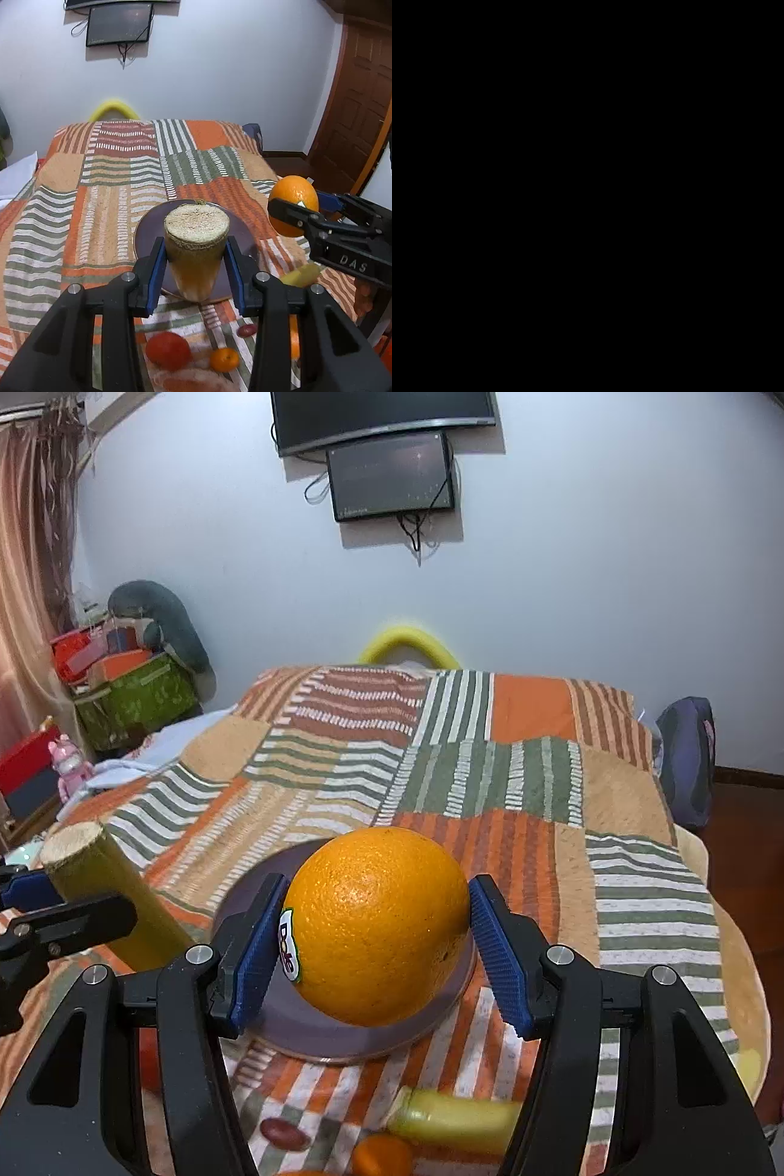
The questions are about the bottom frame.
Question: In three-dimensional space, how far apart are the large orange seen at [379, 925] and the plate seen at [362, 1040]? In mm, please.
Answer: 158 mm.

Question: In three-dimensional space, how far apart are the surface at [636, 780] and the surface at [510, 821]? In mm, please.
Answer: 197 mm.

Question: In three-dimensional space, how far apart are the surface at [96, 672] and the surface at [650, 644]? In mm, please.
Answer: 2093 mm.

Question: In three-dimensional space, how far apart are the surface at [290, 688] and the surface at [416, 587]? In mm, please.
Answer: 810 mm.

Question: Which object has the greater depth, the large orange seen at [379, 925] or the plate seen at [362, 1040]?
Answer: The plate.

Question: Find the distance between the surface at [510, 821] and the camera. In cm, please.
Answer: 33.9 cm.

